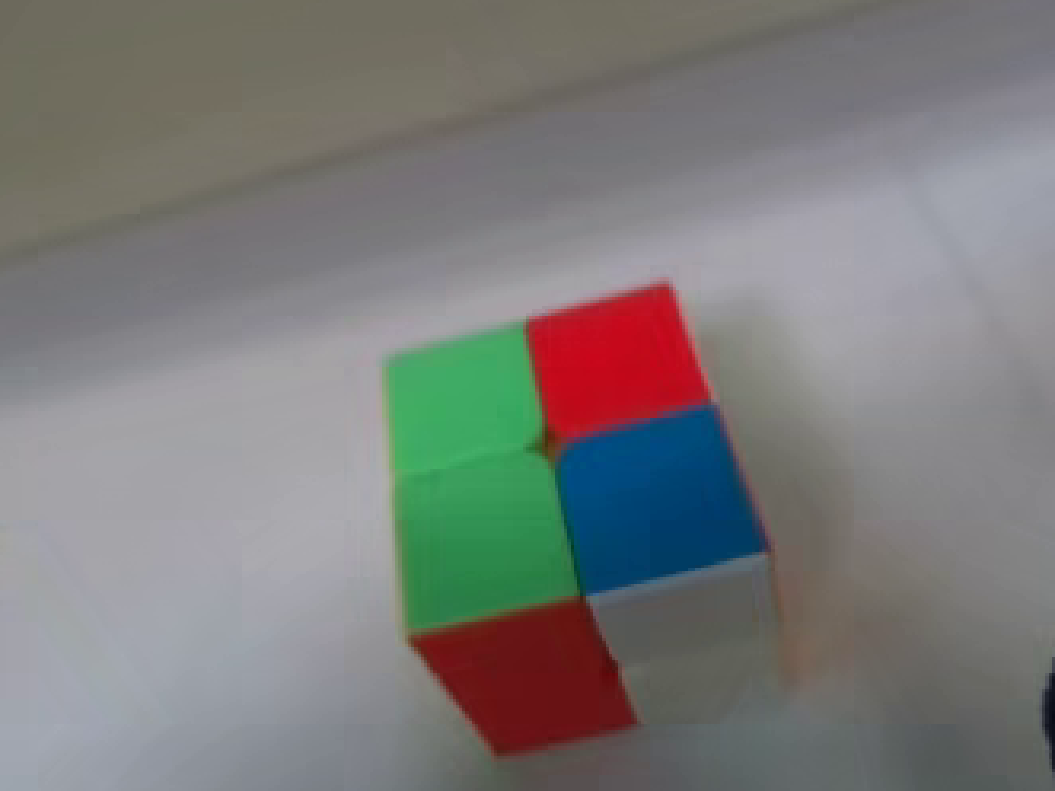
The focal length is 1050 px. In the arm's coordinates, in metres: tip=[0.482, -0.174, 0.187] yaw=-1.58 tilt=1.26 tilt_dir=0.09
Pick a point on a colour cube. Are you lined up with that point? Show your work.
Colour cube: at (581, 515)
Spot straight below the gripper: below the picture
Error right in the picture ~ 0.007 m
Error up in the picture ~ 0.037 m
Picture right, in the arm's axes = (cos(yaw), sin(yaw)) = (cos(-1.58), sin(-1.58)) = (-0.009, -1.000)
Picture up, in the arm's axes = (-sin(yaw), cos(yaw)) = (1.000, -0.009)
Move = error right * picture right + error up * picture up = 0.007 * (-0.009, -1.000) + 0.037 * (1.000, -0.009) = (0.037, -0.007) m
Target = tip + move = (0.482, -0.174) + (0.037, -0.007) = (0.519, -0.181) m
Length of the move = sqrt(0.037**2 + (-0.007)**2) = 0.038 m
Lined up (within 0.02 m)? 0.038 >= 0.02, so no
